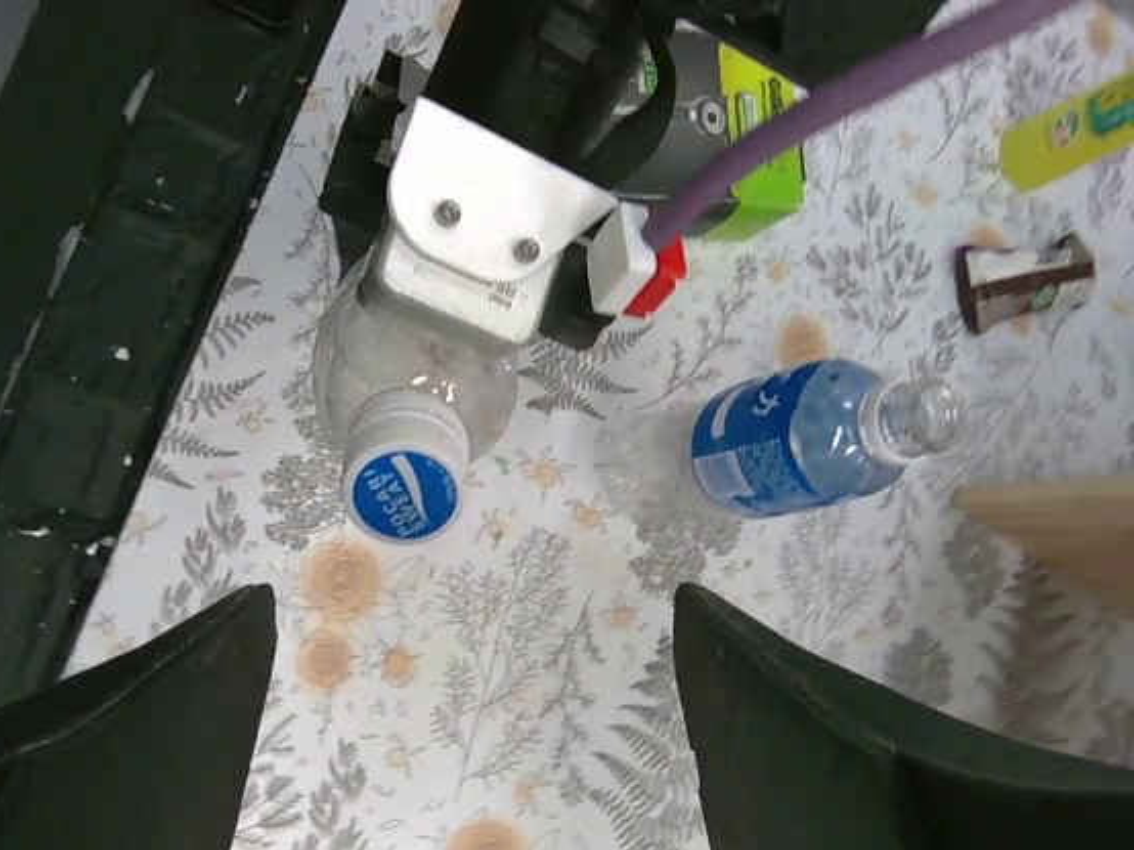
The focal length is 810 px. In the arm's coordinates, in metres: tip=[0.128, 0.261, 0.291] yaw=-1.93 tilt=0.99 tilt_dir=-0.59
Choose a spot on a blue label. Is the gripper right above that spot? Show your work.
Blue label: pixel (404, 492)
Going straight down, the gripper lands at: (299, 579)
Offset right in the picture ~ -0.004 m
Offset up in the picture ~ 0.024 m
Picture right, in the arm's axes = (cos(yaw), sin(yaw)) = (cos(-1.93), sin(-1.93)) = (-0.352, -0.936)
Picture up, in the arm's axes = (-sin(yaw), cos(yaw)) = (0.936, -0.352)
Move = offset right * picture right + offset up * picture up = -0.004 * (-0.352, -0.936) + 0.024 * (0.936, -0.352) = (0.024, -0.005) m
New position = tip + move = (0.128, 0.261) + (0.024, -0.005) = (0.152, 0.256) m
Distance to move = sqrt(0.024**2 + (-0.005)**2) = 0.025 m
Lined up (within 0.02 m)? 0.025 >= 0.02, so no
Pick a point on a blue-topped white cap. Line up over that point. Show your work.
Blue-topped white cap: pixel (408, 445)
Going straight down, the gripper lands at: (299, 579)
Offset right in the picture ~ -0.004 m
Offset up in the picture ~ 0.034 m
Picture right, in the arm's axes = (cos(yaw), sin(yaw)) = (cos(-1.93), sin(-1.93)) = (-0.352, -0.936)
Picture up, in the arm's axes = (-sin(yaw), cos(yaw)) = (0.936, -0.352)
Move = offset right * picture right + offset up * picture up = -0.004 * (-0.352, -0.936) + 0.034 * (0.936, -0.352) = (0.033, -0.008) m
New position = tip + move = (0.128, 0.261) + (0.033, -0.008) = (0.161, 0.253) m
Distance to move = sqrt(0.033**2 + (-0.008)**2) = 0.034 m
Lined up before the move (within 0.02 m)? 0.034 >= 0.02, so no
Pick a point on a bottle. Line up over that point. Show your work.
Bottle: pixel (813, 435)
Going straight down, the gripper lands at: (299, 579)
Offset right in the picture ~ 0.173 m
Offset up in the picture ~ 0.057 m
Picture right, in the arm's axes = (cos(yaw), sin(yaw)) = (cos(-1.93), sin(-1.93)) = (-0.352, -0.936)
Picture up, in the arm's axes = (-sin(yaw), cos(yaw)) = (0.936, -0.352)
Move = offset right * picture right + offset up * picture up = 0.173 * (-0.352, -0.936) + 0.057 * (0.936, -0.352) = (-0.008, -0.182) m
New position = tip + move = (0.128, 0.261) + (-0.008, -0.182) = (0.120, 0.079) m
Distance to move = sqrt((-0.008)**2 + (-0.182)**2) = 0.182 m
Lined up before the move (within 0.02 m)? 0.182 >= 0.02, so no
